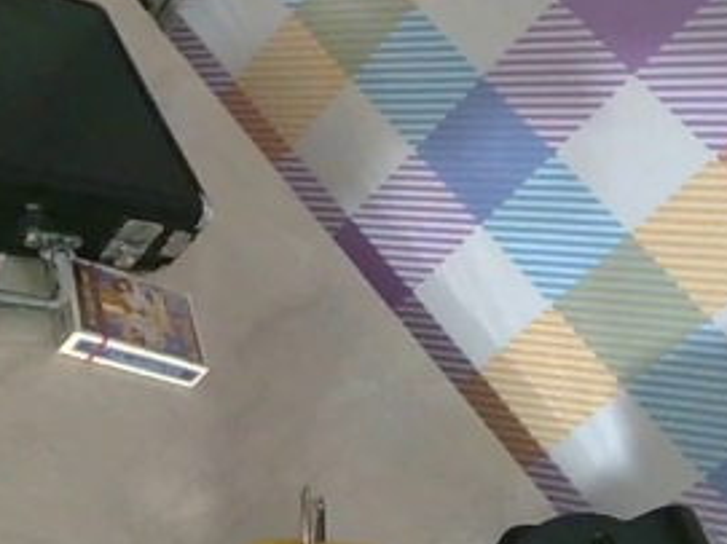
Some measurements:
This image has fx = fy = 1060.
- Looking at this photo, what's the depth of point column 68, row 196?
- 555 mm
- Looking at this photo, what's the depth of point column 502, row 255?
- 895 mm
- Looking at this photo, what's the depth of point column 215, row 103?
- 897 mm
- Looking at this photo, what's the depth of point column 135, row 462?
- 546 mm
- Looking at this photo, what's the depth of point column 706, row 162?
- 810 mm
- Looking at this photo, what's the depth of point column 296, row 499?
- 613 mm
